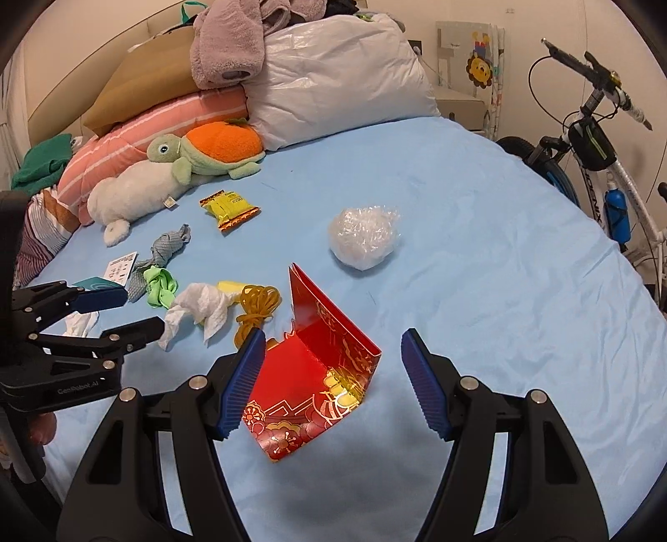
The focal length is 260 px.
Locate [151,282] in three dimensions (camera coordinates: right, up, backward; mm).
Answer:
(-226, -18, -259)

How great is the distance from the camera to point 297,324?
0.217m

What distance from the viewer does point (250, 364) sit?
0.097 m

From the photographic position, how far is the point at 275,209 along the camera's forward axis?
1.190ft

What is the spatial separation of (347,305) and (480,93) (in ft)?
4.225

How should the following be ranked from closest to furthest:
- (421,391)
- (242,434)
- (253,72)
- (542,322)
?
(421,391), (242,434), (542,322), (253,72)

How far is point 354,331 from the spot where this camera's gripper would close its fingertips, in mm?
12

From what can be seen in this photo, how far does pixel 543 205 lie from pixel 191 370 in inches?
21.14

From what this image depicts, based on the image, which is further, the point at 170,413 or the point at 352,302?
the point at 352,302

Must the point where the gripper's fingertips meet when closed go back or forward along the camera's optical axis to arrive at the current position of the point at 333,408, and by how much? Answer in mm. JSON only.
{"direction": "forward", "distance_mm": 49}

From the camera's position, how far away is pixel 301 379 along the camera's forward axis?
19.7cm

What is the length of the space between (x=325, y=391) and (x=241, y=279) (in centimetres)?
16.1

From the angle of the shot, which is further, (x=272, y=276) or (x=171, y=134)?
(x=171, y=134)

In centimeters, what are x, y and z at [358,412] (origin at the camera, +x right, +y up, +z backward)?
(1.9, -11.2, -17.6)

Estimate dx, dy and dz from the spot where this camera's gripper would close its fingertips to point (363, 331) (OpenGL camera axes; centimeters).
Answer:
(2.6, -2.0, -9.3)

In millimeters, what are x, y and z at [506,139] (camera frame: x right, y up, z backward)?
(642, 479, -701)

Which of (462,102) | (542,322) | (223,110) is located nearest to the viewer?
(542,322)

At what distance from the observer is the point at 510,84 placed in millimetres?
742

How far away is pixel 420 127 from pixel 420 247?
1.387 feet

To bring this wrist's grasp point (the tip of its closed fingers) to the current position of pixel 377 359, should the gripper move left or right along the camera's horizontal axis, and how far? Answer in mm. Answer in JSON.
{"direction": "right", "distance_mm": 22}

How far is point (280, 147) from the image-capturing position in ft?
1.655

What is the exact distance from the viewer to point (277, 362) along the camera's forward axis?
20.9 centimetres

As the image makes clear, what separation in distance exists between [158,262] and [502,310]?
426 mm

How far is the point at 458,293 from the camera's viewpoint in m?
0.234

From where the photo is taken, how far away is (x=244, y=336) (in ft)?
0.713

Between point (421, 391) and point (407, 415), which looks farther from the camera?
point (407, 415)

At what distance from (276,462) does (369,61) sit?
690mm
